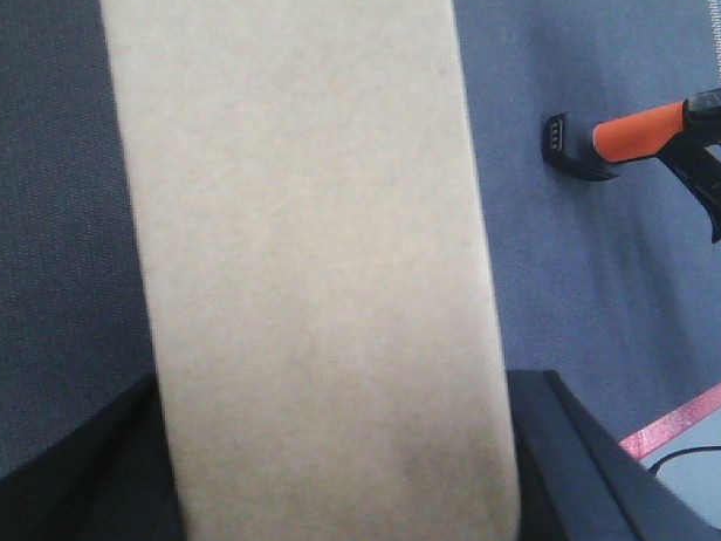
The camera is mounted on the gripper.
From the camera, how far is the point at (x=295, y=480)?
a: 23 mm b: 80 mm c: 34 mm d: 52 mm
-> b
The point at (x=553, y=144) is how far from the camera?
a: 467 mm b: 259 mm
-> a
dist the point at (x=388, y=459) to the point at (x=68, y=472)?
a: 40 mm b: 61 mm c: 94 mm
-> a
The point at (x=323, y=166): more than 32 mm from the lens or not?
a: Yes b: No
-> a
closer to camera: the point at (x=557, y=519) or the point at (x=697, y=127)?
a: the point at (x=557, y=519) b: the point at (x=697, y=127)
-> a
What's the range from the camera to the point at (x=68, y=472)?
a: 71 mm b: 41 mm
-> a
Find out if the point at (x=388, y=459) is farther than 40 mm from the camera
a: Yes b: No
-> a
